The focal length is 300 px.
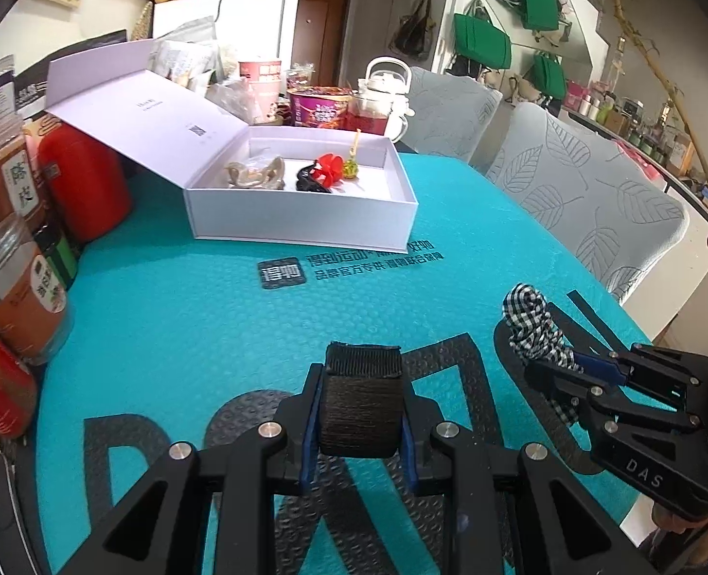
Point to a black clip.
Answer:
(310, 185)

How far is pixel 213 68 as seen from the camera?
0.473 metres

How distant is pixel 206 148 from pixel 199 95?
188mm

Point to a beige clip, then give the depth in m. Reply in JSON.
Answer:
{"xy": [257, 176], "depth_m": 0.311}

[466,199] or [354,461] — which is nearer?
[354,461]

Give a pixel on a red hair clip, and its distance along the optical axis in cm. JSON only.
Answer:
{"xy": [330, 171], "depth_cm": 36.7}

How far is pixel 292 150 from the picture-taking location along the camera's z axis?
424mm

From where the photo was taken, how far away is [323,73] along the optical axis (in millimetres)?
3128

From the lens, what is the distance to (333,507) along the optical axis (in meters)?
0.131

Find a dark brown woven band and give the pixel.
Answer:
[360,404]

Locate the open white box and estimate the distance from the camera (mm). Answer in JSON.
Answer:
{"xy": [303, 222], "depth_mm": 273}

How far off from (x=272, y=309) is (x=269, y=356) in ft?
0.139

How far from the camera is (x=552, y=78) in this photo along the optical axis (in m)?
1.501

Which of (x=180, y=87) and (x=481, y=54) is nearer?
(x=180, y=87)

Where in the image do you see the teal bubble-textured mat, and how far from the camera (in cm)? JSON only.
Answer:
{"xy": [186, 336], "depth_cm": 19.6}

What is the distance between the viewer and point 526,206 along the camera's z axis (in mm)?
524

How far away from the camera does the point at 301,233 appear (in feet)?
0.923

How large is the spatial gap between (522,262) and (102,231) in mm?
519

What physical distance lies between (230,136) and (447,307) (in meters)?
0.339

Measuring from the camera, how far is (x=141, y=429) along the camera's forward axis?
139 millimetres

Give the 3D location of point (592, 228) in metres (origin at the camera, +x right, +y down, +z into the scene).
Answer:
(0.446, -0.115, 0.419)

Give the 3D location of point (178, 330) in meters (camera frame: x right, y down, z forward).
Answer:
(-0.134, 0.032, 0.199)

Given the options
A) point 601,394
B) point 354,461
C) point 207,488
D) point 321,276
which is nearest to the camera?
point 207,488
